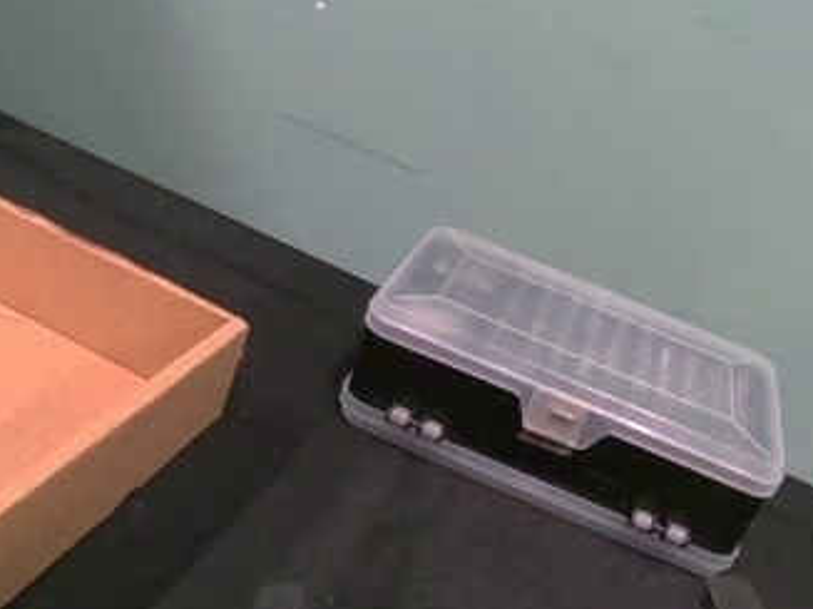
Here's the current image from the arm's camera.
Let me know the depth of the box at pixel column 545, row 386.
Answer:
The camera is 339 millimetres from the box at pixel column 545, row 386.
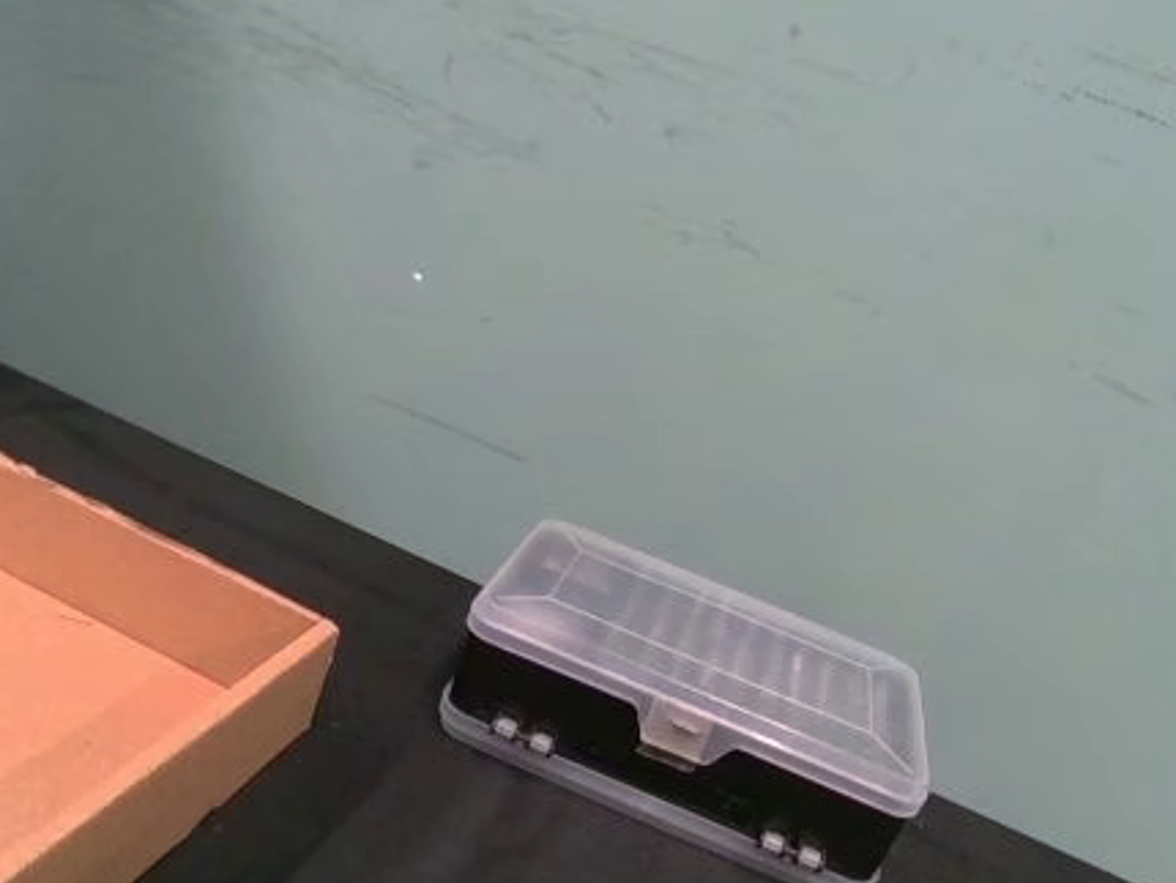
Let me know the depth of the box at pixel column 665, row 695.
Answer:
The camera is 339 millimetres from the box at pixel column 665, row 695.
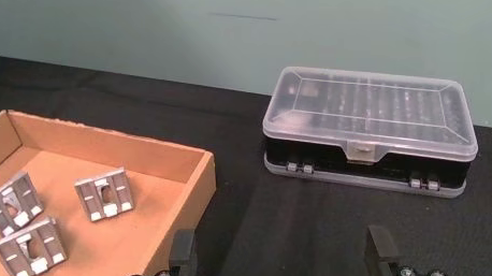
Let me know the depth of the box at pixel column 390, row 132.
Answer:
The camera is 315 millimetres from the box at pixel column 390, row 132.
